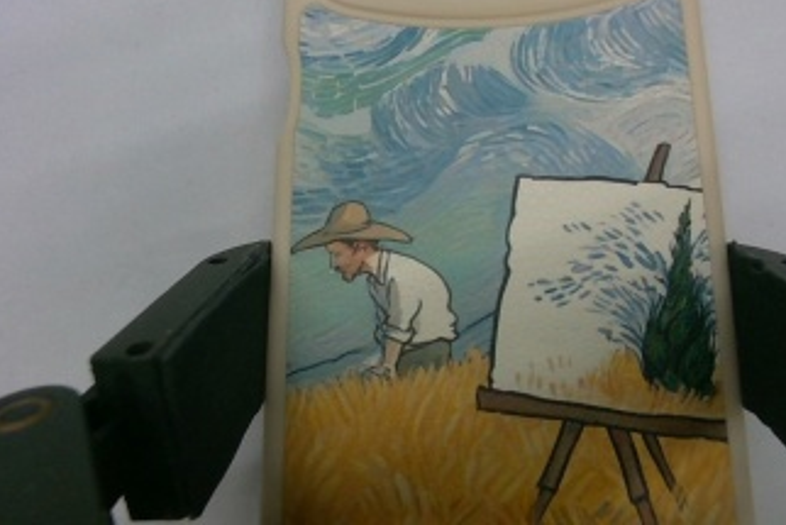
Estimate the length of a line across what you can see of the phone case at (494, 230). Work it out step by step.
Real size ≈ 7.0 cm
Edges: (277, 230), (721, 230)
Apparent size = 721 − 277 = 444 px
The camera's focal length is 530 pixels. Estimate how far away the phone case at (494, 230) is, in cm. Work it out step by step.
Distance = focal length × real size ÷ apparent size = 530 × 7.0 ÷ 444 = 8.4 cm
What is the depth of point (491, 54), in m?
0.09
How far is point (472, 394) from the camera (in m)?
0.08
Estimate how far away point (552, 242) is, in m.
0.08
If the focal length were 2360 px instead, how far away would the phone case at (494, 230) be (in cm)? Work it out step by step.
Distance = focal length × real size ÷ apparent size = 2360 × 7.0 ÷ 444 = 37.2 cm
